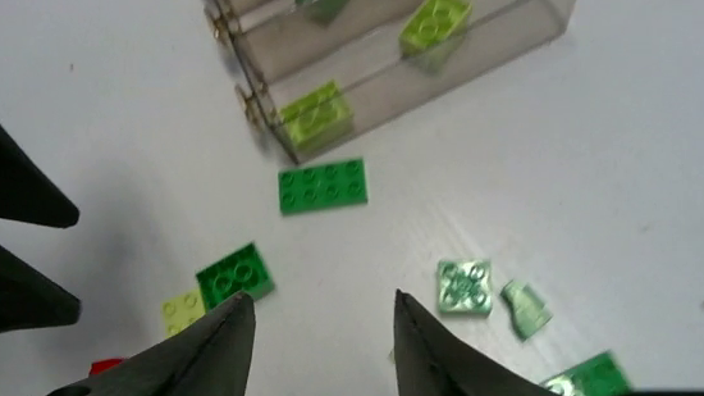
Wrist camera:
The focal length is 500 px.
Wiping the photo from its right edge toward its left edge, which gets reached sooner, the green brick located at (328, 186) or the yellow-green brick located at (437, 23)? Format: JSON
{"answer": "the yellow-green brick"}

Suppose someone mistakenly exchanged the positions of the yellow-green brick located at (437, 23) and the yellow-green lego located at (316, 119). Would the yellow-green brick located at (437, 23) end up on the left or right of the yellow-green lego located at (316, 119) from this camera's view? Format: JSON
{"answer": "left"}

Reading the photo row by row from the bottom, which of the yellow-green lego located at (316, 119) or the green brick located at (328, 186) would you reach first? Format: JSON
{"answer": "the green brick"}

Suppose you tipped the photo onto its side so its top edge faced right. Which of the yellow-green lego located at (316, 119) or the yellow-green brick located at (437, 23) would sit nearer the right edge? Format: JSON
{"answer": "the yellow-green brick"}

